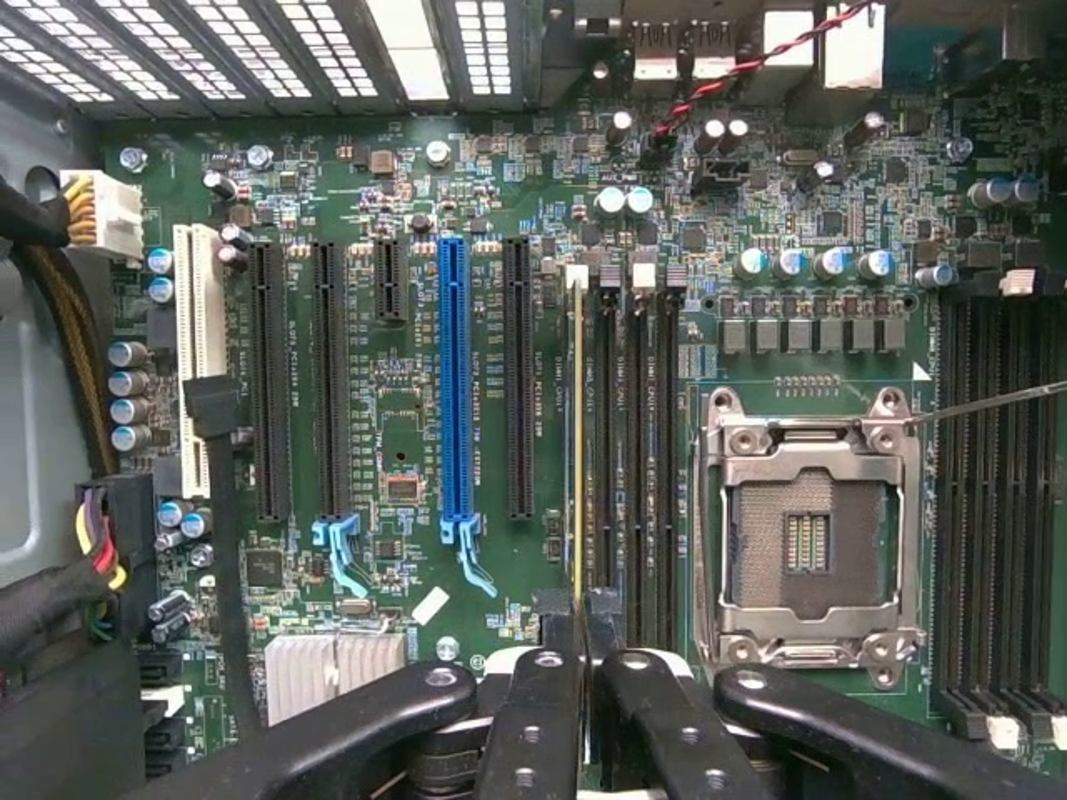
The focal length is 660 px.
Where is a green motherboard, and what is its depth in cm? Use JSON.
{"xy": [392, 217], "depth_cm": 21.6}
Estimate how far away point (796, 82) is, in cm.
19.7
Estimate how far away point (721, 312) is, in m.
0.217
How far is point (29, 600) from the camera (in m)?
0.159
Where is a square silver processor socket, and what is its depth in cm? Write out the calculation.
Pixel: (807, 534)
Edges: (807, 418), (809, 668)
Apparent span = sqrt((809 - 807)**2 + (668 - 418)**2) = 250 px
Real span ~ 8.4 cm
Distance from the camera = focal length * real span / apparent span = 660 * 8.4 / 250 = 22.2 cm
